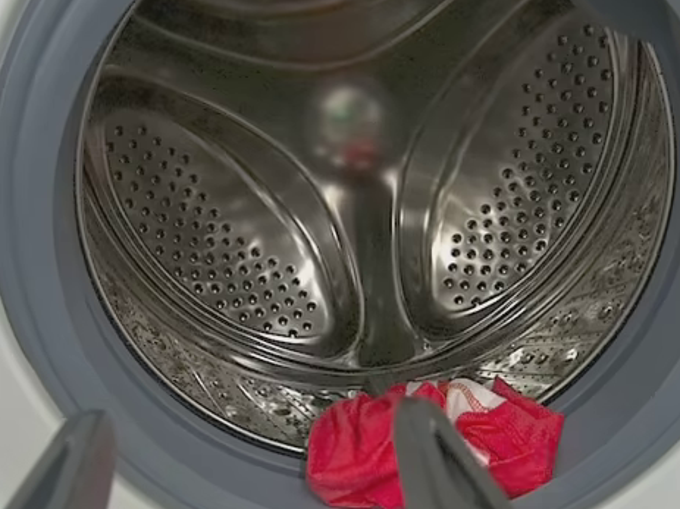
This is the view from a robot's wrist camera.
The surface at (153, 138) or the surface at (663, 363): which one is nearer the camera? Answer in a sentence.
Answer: For the surface at (153, 138) versus the surface at (663, 363), closer to the camera is the surface at (663, 363).
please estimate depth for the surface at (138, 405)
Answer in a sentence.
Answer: The depth of the surface at (138, 405) is 329 mm.
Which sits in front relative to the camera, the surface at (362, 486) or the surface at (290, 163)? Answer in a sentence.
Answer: From the camera's viewpoint, the closer of the surface at (362, 486) and the surface at (290, 163) is the surface at (362, 486).
